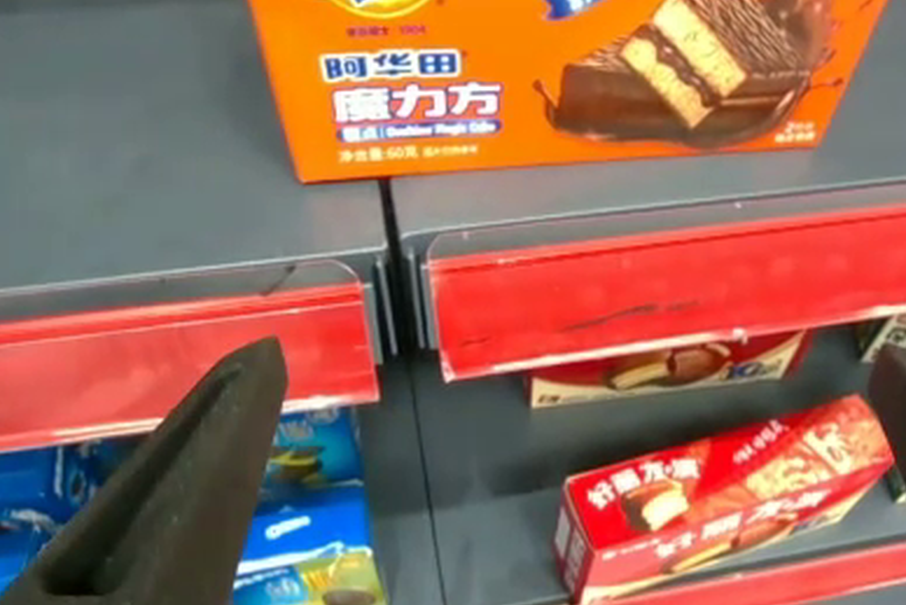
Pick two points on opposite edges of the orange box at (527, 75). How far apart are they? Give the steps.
Real size: about 18.5 cm
Edge pixels: (269, 75), (851, 75)
Apparent size = 851 - 269 = 582 px
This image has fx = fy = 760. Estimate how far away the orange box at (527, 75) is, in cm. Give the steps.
Depth = focal length * real size / apparent size = 760 * 18.5 / 582 = 24.2 cm
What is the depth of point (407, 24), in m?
0.216
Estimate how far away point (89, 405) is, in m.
0.241
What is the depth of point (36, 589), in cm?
7.5
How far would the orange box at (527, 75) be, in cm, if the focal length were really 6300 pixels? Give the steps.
Depth = focal length * real size / apparent size = 6300 * 18.5 / 582 = 200.3 cm
